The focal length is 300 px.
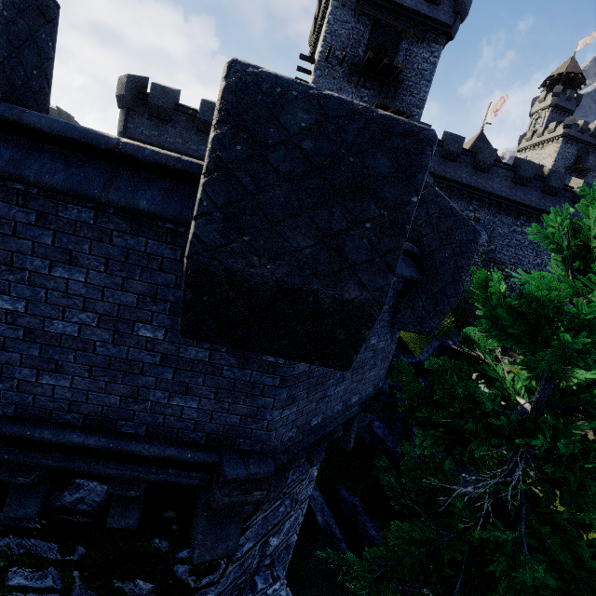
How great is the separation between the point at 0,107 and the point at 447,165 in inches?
1106

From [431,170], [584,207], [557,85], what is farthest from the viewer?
[557,85]

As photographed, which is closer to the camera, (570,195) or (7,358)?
(7,358)

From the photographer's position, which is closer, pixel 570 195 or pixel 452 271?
pixel 452 271

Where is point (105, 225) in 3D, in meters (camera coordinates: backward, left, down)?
(-2.39, 1.55, -0.58)

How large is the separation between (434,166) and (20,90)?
27.2 m

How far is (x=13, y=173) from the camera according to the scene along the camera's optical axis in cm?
210

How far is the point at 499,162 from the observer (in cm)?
2481

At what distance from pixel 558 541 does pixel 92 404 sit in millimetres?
6030

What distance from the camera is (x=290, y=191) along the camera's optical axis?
184 cm

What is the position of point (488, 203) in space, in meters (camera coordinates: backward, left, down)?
(-25.91, -16.56, -8.22)

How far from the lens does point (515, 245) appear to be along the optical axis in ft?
88.5

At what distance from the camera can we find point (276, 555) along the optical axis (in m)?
5.44

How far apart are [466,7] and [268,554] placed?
3578cm

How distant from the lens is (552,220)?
4.99 metres

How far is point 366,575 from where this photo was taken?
434 cm

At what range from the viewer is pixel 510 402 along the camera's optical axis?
18.3 feet

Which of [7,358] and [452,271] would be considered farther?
[452,271]

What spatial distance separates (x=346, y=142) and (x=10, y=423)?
3.51 metres

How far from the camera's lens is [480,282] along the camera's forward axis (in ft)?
18.4

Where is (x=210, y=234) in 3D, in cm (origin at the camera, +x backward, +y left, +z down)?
(-183, 54, -39)

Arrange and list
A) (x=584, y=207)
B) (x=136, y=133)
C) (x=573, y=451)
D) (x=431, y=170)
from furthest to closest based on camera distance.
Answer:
(x=431, y=170) > (x=136, y=133) > (x=584, y=207) > (x=573, y=451)

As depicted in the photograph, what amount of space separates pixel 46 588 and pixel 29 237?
4.17 metres
